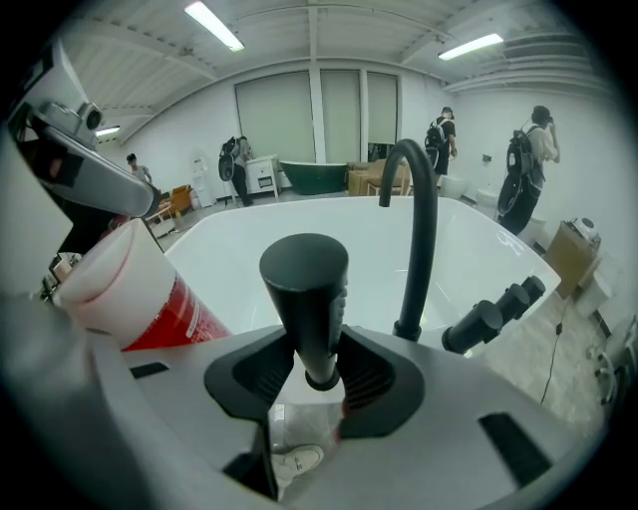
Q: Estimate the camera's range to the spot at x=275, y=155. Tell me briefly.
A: About 2.822 m from the camera.
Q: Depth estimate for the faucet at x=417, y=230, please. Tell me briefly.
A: Depth: 0.135 m.
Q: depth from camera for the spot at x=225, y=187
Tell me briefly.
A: Around 3.225 m.
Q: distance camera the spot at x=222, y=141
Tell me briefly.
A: It's about 2.606 m away.
